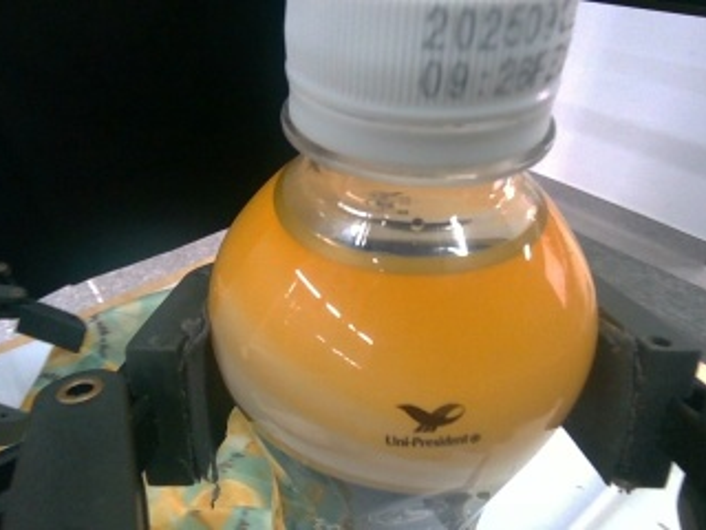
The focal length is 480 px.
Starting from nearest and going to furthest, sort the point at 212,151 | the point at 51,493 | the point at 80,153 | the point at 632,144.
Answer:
the point at 51,493, the point at 80,153, the point at 212,151, the point at 632,144

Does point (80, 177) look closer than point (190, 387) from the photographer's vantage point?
No

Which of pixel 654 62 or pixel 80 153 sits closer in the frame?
pixel 80 153

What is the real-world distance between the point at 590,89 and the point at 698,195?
1.513 ft

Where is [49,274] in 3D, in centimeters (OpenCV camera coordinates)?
(-73.3, 2.4, 114.0)

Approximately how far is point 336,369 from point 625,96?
1.73 meters

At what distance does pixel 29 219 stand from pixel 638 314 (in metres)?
1.24

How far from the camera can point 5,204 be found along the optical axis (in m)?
1.00

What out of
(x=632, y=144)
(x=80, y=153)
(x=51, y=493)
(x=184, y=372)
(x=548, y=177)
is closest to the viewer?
(x=51, y=493)

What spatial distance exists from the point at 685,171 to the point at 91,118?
1.62m

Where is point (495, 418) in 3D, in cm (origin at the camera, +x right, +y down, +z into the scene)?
(1.8, 2.0, 6.3)

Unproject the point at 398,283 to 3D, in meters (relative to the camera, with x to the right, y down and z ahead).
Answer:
(0.006, 0.002, 0.063)

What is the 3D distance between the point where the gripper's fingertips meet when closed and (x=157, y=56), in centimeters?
111.6

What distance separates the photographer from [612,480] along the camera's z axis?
0.08m

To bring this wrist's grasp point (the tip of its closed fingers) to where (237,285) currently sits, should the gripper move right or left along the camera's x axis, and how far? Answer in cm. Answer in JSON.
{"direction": "left", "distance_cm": 2.4}

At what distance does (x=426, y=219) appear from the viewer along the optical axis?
0.06 metres

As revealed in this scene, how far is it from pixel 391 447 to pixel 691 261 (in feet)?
5.84

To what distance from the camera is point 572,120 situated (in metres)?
1.64

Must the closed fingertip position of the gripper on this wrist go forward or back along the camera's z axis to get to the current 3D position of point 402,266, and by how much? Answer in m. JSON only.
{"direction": "back", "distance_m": 0.050}

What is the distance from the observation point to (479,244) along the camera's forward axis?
6.4cm

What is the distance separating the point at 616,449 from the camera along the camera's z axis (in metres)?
0.07

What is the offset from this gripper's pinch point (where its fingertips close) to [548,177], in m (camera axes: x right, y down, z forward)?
(0.723, -0.333, 1.690)

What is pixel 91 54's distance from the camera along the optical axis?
953 millimetres

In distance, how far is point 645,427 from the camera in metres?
0.07

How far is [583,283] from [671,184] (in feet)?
5.68

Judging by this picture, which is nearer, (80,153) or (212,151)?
(80,153)

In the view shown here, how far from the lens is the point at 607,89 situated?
4.938 ft
